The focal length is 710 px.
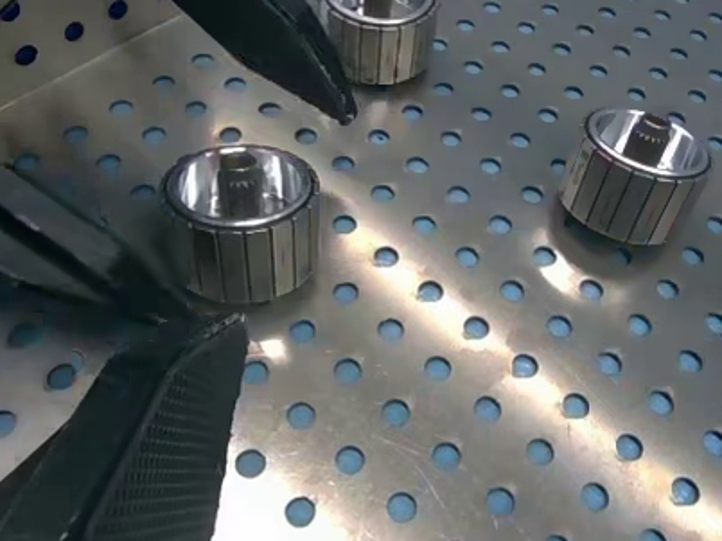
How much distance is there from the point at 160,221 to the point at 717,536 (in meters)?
0.161

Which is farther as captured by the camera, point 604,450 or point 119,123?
point 119,123

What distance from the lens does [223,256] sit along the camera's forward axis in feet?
0.561

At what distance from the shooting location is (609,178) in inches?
7.28

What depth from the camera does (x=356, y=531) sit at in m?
0.158

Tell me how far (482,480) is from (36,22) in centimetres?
17.4

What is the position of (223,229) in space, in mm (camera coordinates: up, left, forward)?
(10, 31, 166)

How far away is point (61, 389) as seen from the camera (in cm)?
16.9

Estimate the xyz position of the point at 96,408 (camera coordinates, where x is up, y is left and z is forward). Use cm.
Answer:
(-1.4, 2.6, 7.2)

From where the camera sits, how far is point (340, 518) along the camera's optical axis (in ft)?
0.523

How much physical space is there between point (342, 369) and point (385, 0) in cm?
11.5

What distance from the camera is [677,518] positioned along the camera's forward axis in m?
0.162

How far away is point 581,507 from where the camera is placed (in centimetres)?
16.3

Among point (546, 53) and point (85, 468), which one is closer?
point (85, 468)

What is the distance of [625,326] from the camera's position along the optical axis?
19.1 cm

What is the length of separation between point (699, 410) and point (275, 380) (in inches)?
4.26

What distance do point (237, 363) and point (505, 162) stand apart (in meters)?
0.144

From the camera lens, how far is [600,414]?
0.176 m

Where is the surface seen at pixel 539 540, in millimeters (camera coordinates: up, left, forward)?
(-61, -40, 159)

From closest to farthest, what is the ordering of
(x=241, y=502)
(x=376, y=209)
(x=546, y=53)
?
(x=241, y=502) < (x=376, y=209) < (x=546, y=53)

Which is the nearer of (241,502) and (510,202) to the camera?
(241,502)

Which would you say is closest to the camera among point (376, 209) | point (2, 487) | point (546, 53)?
point (2, 487)

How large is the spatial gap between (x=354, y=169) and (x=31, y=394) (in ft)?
0.343
